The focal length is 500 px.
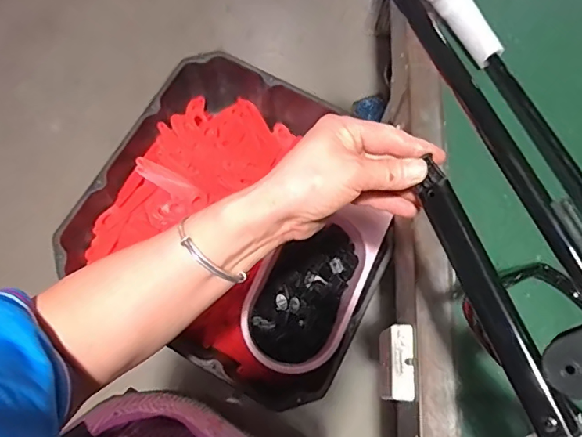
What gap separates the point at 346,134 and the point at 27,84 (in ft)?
5.423

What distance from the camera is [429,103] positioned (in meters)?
0.671

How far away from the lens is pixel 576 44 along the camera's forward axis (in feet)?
2.428

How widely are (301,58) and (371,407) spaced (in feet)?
3.556

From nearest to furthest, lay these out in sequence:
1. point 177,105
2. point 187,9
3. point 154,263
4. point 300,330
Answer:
point 154,263 < point 300,330 < point 177,105 < point 187,9

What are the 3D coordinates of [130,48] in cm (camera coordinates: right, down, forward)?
(-53.4, -56.4, 166.5)

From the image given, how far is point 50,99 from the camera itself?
1710 millimetres

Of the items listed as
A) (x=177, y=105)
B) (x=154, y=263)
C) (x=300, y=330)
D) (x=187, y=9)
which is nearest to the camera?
(x=154, y=263)

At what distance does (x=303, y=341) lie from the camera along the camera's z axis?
29.49 inches

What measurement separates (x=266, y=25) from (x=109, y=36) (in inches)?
20.52

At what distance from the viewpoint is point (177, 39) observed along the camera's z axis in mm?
1639

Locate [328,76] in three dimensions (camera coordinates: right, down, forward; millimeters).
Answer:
(123, -471, 1665)

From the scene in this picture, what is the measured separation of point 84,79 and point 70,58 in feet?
0.272

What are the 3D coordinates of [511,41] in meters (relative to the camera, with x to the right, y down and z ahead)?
(0.322, -0.258, 0.729)

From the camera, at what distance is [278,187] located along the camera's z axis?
1.146 ft

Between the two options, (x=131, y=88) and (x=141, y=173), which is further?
(x=131, y=88)

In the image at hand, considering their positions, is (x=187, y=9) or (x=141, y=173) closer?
(x=141, y=173)

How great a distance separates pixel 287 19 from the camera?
159.1 cm

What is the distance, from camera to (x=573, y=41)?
2.432 feet

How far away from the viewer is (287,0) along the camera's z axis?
1.569 metres

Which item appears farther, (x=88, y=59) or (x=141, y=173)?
(x=88, y=59)

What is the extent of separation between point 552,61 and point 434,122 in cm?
21.8

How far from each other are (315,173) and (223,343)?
1.605ft
